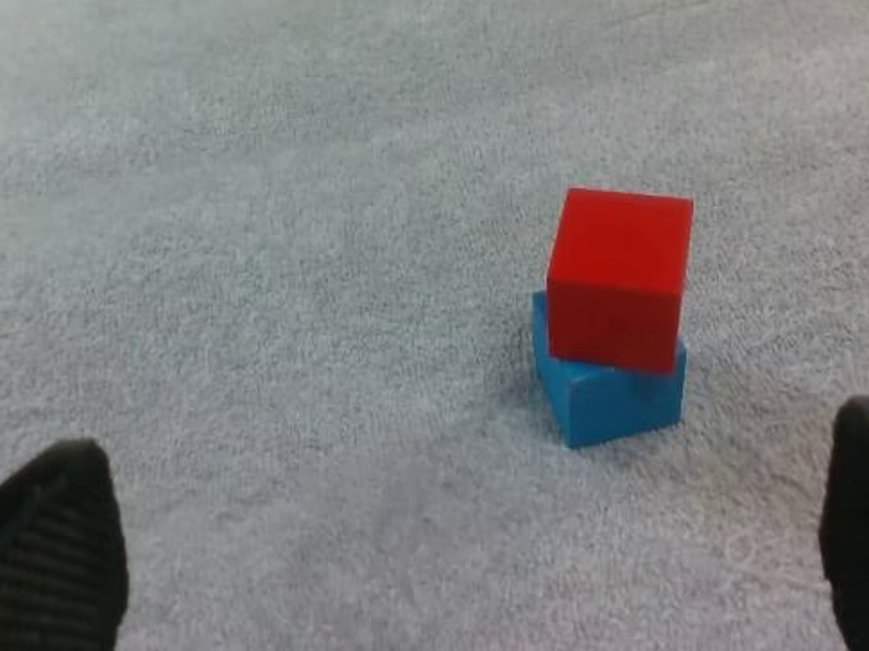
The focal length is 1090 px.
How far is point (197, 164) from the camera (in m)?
0.424
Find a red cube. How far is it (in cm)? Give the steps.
Position in the image: (619, 266)
Edge pixels: (606, 364), (626, 193)
Span in the image = sqrt((626 - 606)**2 + (364 - 193)**2) = 172 px
True span ~ 4.7 cm
Distance = focal length * true span / span in the image = 1090 * 4.7 / 172 = 29.8 cm
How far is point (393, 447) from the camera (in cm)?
32.4
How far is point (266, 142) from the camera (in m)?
0.431
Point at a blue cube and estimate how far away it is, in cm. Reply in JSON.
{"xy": [602, 404], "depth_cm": 30.9}
